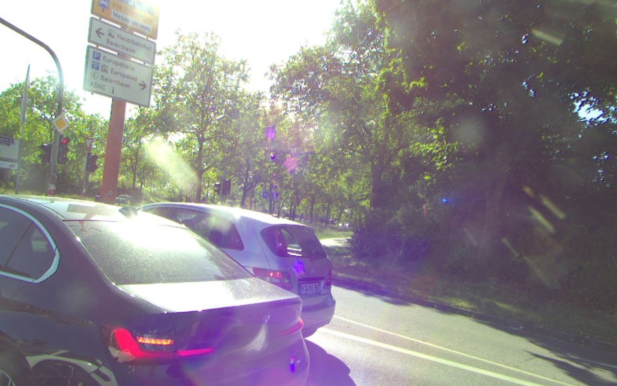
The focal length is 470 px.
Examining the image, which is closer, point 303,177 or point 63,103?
point 303,177

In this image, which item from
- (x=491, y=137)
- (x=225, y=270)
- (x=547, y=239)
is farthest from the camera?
(x=547, y=239)

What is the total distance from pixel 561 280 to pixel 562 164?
4.86m

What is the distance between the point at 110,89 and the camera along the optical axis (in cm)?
1274

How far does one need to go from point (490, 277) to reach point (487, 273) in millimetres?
147

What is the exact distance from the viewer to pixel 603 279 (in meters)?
11.8

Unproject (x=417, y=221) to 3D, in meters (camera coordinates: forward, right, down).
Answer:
(16.20, 3.65, 0.96)

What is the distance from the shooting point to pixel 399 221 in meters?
17.2

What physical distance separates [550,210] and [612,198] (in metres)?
3.45

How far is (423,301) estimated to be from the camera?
38.5 feet

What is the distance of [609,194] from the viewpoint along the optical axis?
15.8 metres

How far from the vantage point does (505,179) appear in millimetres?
13357

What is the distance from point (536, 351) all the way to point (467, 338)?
1088mm

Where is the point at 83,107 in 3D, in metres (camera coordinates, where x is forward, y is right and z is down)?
(38.71, -18.80, -6.87)

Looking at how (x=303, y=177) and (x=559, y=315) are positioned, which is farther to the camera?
(x=303, y=177)

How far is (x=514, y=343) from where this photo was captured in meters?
8.41

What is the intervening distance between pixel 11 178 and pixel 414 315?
73.8m

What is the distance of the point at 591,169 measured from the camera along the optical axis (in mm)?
15731

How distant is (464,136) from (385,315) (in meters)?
5.31

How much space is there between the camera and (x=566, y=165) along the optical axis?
15683mm

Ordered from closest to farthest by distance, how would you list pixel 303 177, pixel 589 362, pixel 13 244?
pixel 13 244, pixel 589 362, pixel 303 177

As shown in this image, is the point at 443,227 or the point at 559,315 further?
the point at 443,227

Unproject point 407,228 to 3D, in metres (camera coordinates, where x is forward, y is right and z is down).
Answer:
(16.12, 3.29, 1.17)
